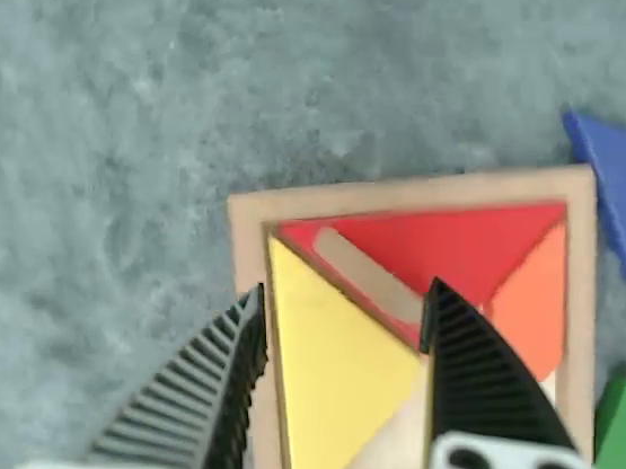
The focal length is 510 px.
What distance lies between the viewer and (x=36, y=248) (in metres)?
0.149

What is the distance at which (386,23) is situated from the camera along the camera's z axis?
14.5 cm

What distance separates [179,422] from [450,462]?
4.2 centimetres

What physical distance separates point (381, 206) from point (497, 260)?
0.039 meters

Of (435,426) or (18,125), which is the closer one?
(435,426)

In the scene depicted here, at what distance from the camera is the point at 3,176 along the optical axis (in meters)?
0.147

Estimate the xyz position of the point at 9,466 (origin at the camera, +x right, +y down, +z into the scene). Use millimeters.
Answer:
(-94, 72, 159)

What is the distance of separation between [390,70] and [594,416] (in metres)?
0.135

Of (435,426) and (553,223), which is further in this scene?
(553,223)

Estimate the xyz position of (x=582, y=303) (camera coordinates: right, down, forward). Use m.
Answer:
(0.084, 0.022, 0.161)

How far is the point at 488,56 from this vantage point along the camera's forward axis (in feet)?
0.488

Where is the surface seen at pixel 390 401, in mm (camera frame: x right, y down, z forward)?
(24, 52, 160)

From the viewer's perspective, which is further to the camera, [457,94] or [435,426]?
[457,94]

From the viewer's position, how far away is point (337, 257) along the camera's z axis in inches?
5.92

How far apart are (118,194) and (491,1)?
0.120 metres

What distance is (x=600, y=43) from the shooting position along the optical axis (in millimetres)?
150

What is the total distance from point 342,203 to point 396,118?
3.0 cm

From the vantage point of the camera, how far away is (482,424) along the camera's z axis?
82 millimetres

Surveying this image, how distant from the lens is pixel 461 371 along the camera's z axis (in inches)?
3.69

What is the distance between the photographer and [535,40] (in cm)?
14.9

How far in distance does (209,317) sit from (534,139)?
11.3cm
